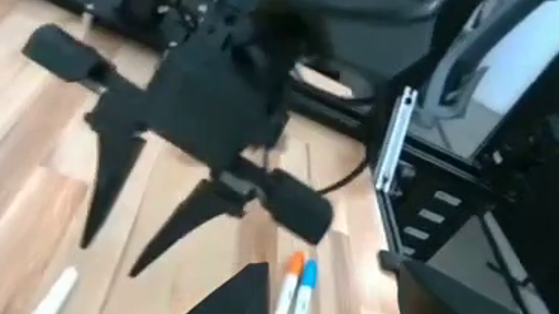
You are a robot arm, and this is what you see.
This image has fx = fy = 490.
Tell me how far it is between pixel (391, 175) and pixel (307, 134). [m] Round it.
approx. 0.13 m

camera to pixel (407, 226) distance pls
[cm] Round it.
approx. 80 cm

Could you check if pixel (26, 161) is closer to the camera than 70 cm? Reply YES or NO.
YES

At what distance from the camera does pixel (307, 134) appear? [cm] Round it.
approx. 68 cm

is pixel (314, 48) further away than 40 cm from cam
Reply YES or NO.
NO

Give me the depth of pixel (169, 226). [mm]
approx. 277 mm

